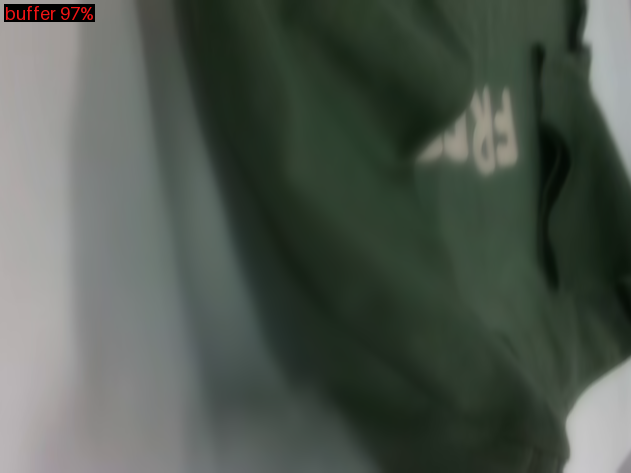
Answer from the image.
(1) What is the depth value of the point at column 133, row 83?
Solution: About 6.6 in.
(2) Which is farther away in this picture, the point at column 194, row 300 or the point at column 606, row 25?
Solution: The farther one is the point at column 606, row 25.
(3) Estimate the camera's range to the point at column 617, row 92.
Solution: Somewhere near 25.6 in.
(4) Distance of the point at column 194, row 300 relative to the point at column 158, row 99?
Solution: That's roughly 2.3 in.
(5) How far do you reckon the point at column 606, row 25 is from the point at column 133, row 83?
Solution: My estimate is 23.3 in.
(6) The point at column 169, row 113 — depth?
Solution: Depth: 7.0 in.
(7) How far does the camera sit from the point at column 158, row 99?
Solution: Approximately 6.9 in.
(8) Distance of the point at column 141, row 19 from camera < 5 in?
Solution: no
